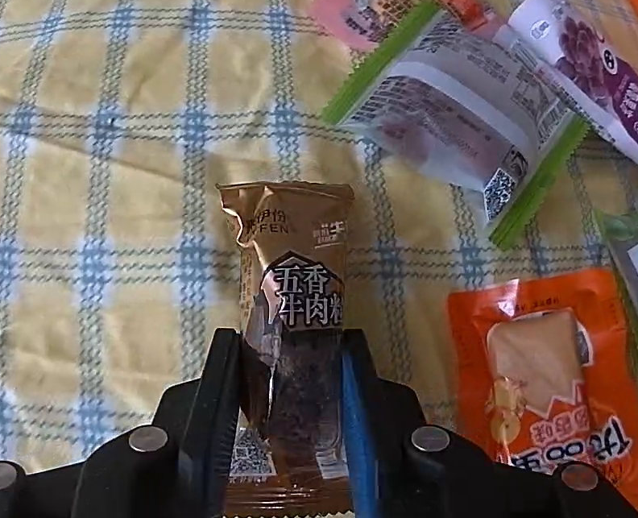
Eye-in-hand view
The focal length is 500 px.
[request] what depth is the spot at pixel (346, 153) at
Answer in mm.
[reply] 155 mm
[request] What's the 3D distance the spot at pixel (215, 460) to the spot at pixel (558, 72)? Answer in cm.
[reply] 16.6 cm
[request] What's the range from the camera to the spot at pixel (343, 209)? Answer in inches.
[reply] 4.9 in
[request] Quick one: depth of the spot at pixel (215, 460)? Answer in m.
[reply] 0.081 m
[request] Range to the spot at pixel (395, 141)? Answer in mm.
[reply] 150 mm
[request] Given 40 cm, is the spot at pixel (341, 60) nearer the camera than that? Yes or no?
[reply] Yes
